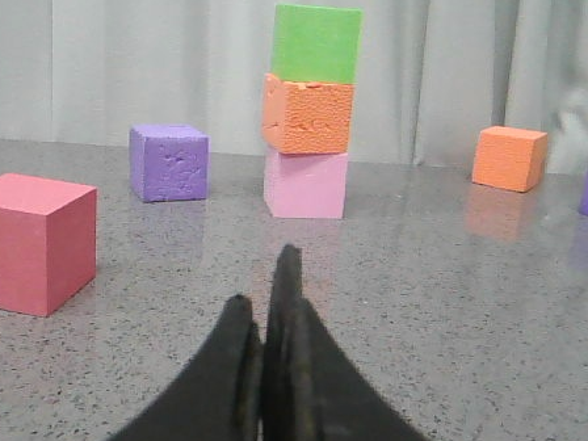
* **camera depth of the point at (248, 189):** 0.638 metres
* **measured depth of the point at (456, 79):** 0.777 metres
* **spatial distance the point at (433, 141) to the point at (466, 382):** 0.510 metres
* **more distant: the point at (339, 252) or the point at (433, 141):** The point at (433, 141)
* **measured distance the point at (456, 79) to the point at (339, 252):** 0.380 metres
* **closer to viewer the point at (222, 322) vs the point at (306, 201):** The point at (222, 322)
* **the point at (466, 382) distance from lens:** 0.334 metres
* **distance the point at (306, 201) to the point at (248, 189):** 0.097 metres
